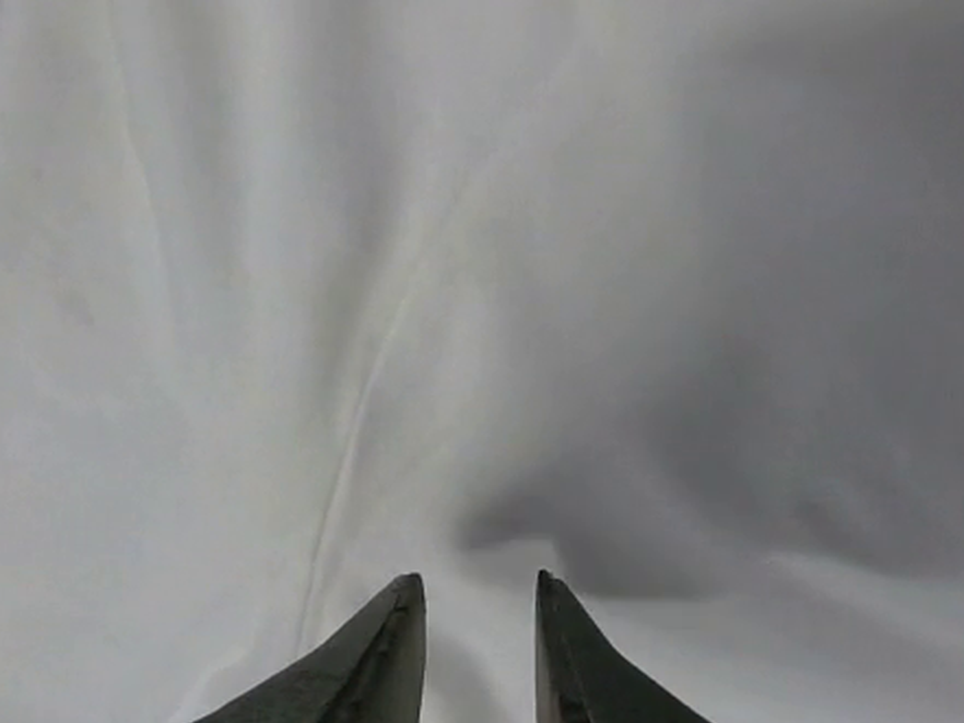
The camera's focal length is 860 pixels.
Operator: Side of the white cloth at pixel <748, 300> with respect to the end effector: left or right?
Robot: right
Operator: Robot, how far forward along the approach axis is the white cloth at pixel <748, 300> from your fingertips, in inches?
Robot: 0.8 in
